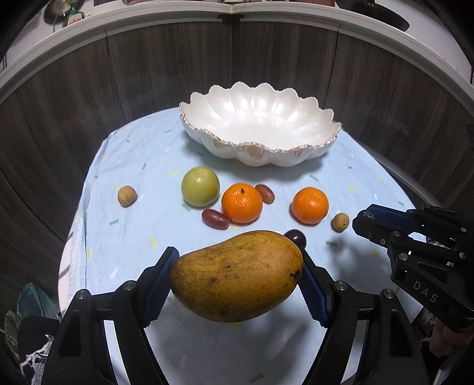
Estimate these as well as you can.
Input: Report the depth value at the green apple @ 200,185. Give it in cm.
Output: The camera is 20.0 centimetres from the green apple @ 200,185.
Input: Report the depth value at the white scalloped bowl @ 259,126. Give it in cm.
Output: The camera is 34.7 centimetres from the white scalloped bowl @ 259,126.
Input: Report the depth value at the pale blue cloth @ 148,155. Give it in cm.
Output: The camera is 28.9 centimetres from the pale blue cloth @ 148,155.
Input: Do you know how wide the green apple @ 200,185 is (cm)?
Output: I'd estimate 4.5 centimetres.
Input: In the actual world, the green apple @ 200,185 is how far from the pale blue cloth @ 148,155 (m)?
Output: That's roughly 0.156 metres.
